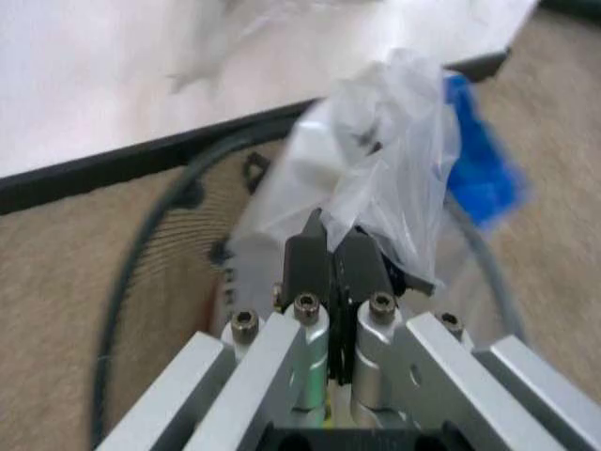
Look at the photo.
How far does the surface at [303, 69] lie from the point of view of this shot? Answer: Its depth is about 0.445 meters.
In this picture, how far from the camera is the surface at [360, 56]? Answer: Somewhere near 0.471 meters.
I need the actual distance from the surface at [485, 94] to the surface at [196, 57], not the on-screen one. Answer: It's about 0.609 meters.
From the camera's point of view, is the surface at [53, 346] or the surface at [196, 57] farther away? Answer: Probably the surface at [53, 346].
